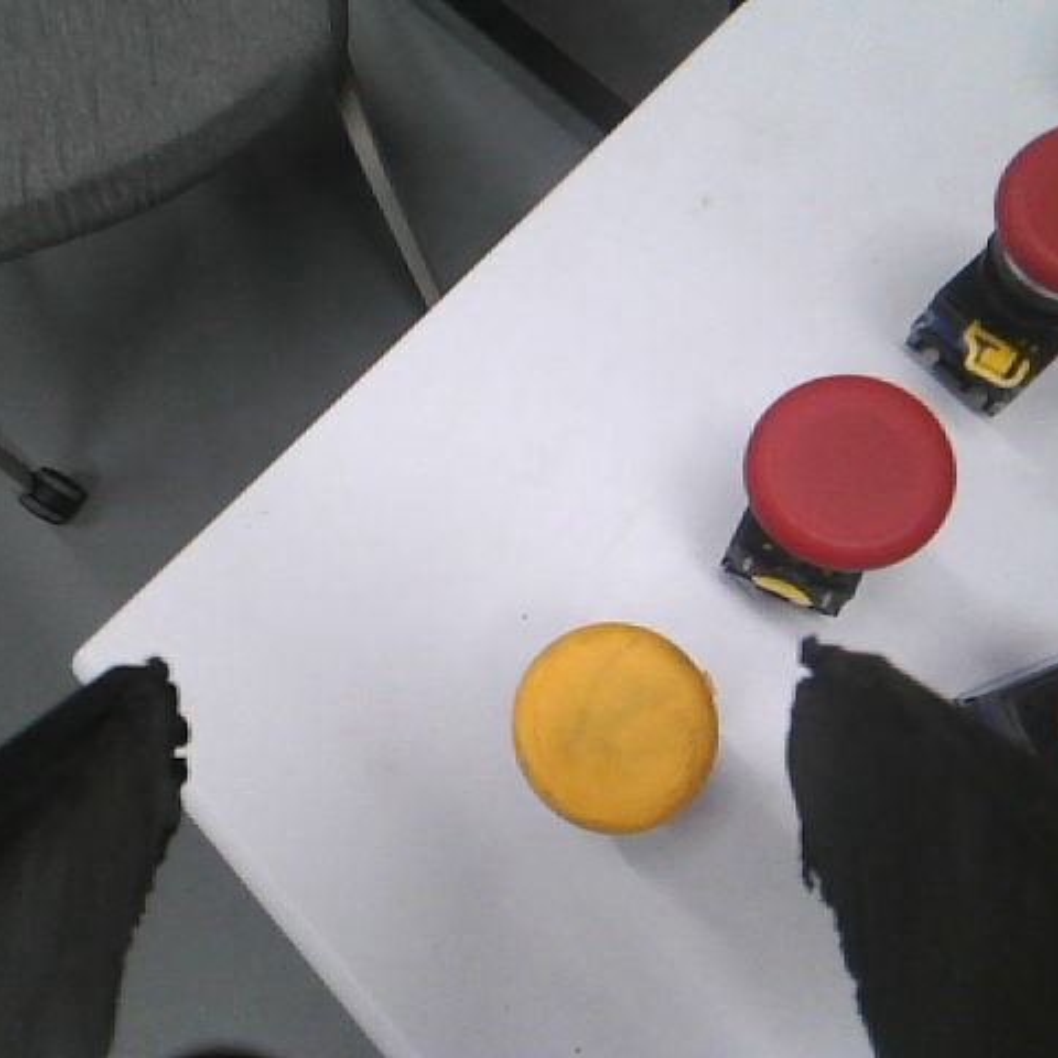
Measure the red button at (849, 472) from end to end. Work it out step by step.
Physical size ~ 3.8 cm
Endpoints: (746, 472), (955, 472)
Size in pixels = 955 - 746 = 209 px
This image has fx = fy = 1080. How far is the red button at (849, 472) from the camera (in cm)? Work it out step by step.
Depth = focal length * physical size / size in pixels = 1080 * 3.8 / 209 = 19.6 cm
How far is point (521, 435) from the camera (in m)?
0.294
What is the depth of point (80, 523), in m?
1.112
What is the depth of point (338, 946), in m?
0.268
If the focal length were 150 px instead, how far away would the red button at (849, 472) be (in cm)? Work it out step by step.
Depth = focal length * physical size / size in pixels = 150 * 3.8 / 209 = 2.7 cm
